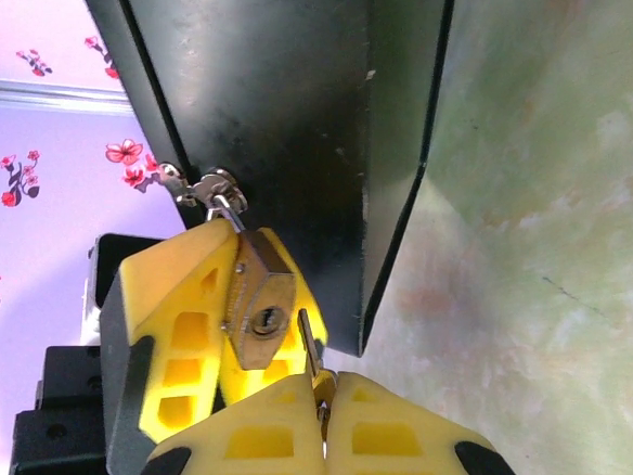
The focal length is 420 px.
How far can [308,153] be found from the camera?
0.441 feet

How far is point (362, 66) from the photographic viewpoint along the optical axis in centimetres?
10.5

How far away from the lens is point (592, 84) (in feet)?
0.566

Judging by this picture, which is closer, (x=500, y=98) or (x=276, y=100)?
(x=276, y=100)

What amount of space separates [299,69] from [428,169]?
23.4 cm

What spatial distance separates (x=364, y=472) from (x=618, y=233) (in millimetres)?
150

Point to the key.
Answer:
(308,349)

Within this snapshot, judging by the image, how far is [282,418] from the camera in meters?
0.073

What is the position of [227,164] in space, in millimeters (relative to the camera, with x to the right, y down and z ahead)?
(-32, -27, 153)

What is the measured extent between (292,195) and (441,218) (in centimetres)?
17.9

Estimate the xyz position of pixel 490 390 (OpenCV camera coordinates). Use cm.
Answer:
(9.7, 8.6, 23.6)

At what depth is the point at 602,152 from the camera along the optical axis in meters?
0.166

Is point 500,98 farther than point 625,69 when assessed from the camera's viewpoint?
Yes

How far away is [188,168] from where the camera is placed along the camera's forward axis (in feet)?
0.530

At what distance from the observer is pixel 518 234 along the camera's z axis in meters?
0.217

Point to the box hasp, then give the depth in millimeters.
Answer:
[206, 192], 159 millimeters

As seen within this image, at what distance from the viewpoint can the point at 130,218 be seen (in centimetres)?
79.2

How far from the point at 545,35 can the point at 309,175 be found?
149 mm

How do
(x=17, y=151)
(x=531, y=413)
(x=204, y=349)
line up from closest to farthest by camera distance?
(x=204, y=349), (x=531, y=413), (x=17, y=151)
